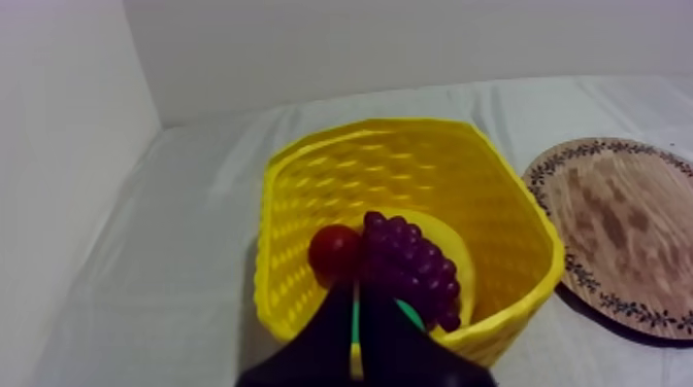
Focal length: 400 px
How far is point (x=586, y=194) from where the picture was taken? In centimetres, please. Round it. about 39 centimetres
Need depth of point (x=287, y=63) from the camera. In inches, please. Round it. about 25 inches
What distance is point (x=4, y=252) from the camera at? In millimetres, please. about 306 millimetres
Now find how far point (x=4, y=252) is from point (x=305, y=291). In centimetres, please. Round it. about 33 centimetres
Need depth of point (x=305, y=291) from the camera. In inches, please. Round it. about 12 inches
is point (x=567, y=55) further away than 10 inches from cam yes
